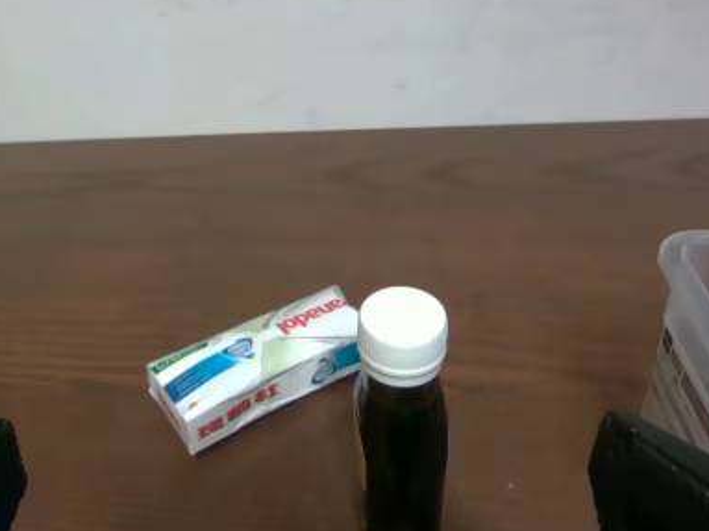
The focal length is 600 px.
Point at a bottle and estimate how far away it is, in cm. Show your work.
Location: (400, 413)
Opposite edges: (356, 422), (447, 422)
Apparent size = 447 − 356 = 91 px
True size ≈ 3.1 cm
Distance = focal length × true size / apparent size = 600 × 3.1 / 91 = 20.4 cm
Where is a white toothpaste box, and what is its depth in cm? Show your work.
Location: (236, 376)
Opposite edges: (240, 326), (280, 406)
Apparent size = √((280 − 240)² + (406 − 326)²) = 89 px
True size ≈ 4.5 cm
Distance = focal length × true size / apparent size = 600 × 4.5 / 89 = 30.3 cm
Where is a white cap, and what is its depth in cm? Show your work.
Location: (404, 315)
Opposite edges: (402, 287), (402, 385)
Apparent size = 385 − 287 = 98 px
True size ≈ 3.3 cm
Distance = focal length × true size / apparent size = 600 × 3.3 / 98 = 20.2 cm
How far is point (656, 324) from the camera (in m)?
0.343
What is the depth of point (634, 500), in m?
0.083
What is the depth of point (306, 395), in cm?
31.9
